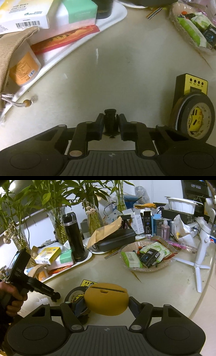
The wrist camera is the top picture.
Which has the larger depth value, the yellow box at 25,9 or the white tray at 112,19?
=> the white tray
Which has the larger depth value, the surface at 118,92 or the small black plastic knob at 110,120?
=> the surface at 118,92
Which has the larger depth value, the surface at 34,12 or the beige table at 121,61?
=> the beige table at 121,61
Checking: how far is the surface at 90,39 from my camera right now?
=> 0.230 metres
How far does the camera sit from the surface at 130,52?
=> 0.226 metres
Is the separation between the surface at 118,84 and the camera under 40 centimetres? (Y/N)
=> Y
